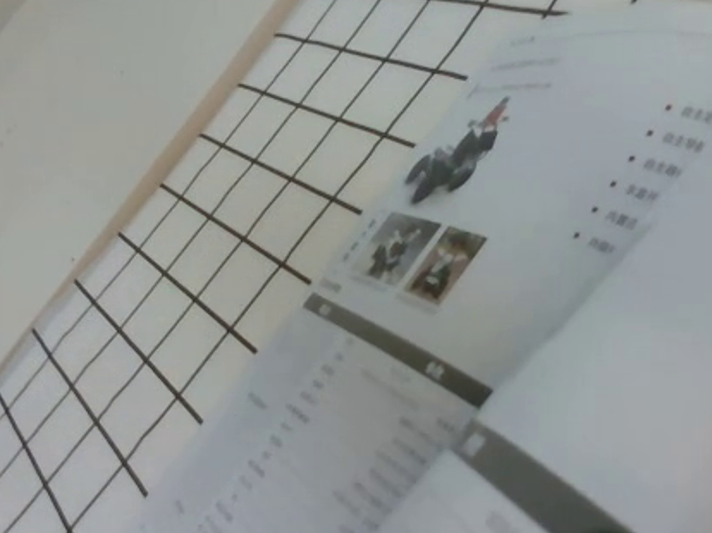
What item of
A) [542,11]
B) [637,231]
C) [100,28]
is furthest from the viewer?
[100,28]

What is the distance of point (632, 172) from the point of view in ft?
1.150

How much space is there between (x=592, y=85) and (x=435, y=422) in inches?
5.59

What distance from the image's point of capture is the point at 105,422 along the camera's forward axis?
537 millimetres

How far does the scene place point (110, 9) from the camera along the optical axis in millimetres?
983

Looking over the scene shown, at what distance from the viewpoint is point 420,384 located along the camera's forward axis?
356 mm

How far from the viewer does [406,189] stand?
1.492 feet

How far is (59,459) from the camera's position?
1.792 feet

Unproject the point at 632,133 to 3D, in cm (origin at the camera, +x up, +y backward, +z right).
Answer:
(4.6, -36.0, 9.5)

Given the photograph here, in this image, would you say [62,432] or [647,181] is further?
[62,432]

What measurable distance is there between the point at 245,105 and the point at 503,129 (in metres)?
0.274

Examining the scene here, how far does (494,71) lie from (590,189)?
0.128 meters

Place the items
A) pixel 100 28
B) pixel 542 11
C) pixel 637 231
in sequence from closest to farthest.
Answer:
1. pixel 637 231
2. pixel 542 11
3. pixel 100 28

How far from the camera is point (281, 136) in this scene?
598 mm

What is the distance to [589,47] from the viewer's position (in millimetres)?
407

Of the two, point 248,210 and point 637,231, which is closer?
point 637,231

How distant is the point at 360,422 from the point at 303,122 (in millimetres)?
262

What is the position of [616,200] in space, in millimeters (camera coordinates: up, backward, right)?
(22, -347, 86)

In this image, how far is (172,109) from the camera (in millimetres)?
738

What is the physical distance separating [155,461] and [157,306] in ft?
0.381

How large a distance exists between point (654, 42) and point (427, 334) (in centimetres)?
13.3

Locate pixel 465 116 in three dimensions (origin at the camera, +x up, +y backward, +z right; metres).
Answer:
(0.066, -0.459, 0.048)
